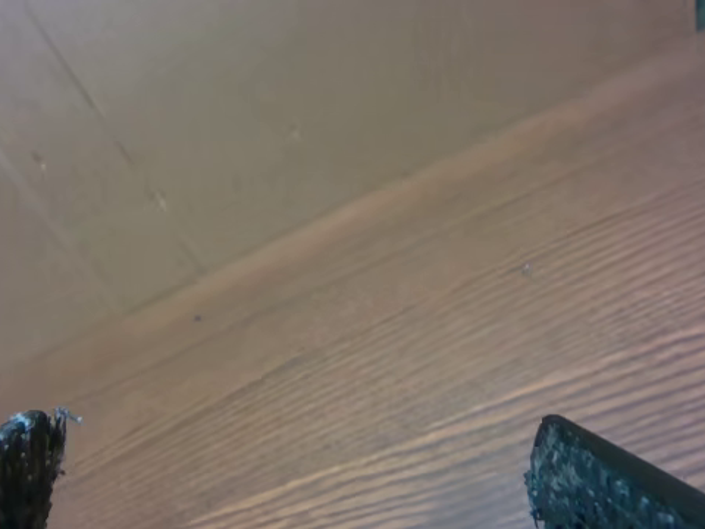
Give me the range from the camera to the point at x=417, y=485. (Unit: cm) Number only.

26.9

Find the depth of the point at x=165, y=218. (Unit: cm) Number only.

59.9

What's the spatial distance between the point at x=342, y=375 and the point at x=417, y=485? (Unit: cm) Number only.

11.2

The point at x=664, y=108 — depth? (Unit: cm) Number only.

48.4

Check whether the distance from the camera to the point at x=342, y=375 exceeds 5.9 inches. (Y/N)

Y

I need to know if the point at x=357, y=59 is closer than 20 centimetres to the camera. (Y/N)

N

